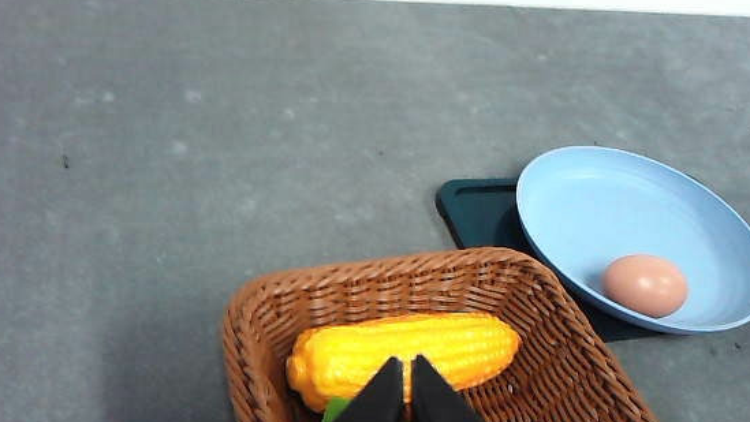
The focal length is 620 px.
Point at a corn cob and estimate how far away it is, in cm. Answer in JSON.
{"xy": [335, 359], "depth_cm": 30.8}
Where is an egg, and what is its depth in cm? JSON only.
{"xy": [645, 283], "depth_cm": 43.3}
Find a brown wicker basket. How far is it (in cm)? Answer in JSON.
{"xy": [566, 407], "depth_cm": 35.1}
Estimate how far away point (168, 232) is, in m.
0.427
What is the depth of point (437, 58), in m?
0.694
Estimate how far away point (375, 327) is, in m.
0.328
